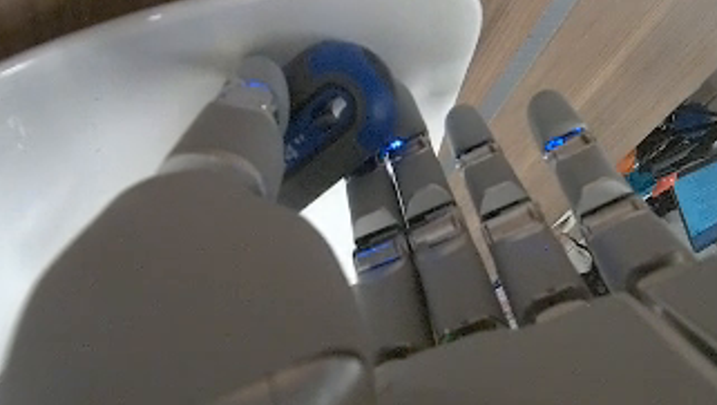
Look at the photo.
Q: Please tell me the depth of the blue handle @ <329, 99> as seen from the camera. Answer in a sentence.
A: I'd estimate 12.8 cm.
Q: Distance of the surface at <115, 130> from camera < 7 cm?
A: No.
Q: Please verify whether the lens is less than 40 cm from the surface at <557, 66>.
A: Yes.
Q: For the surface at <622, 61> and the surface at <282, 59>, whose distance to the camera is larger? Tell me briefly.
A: The surface at <622, 61>.
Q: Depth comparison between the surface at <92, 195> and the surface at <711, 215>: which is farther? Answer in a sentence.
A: The surface at <711, 215> is more distant.
